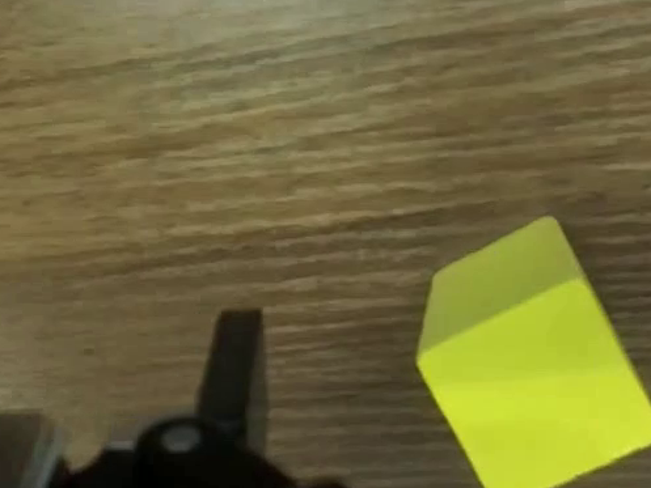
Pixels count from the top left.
> From where this photo was taken, how far away is the yellow cup @ <537, 385>?
15.6 cm
> How far is the surface at <423, 285> from me, looking through this camera?
22.1 cm
> Estimate the distance that separates the yellow cup @ <537, 385> and the surface at <212, 22>.
11.5 cm
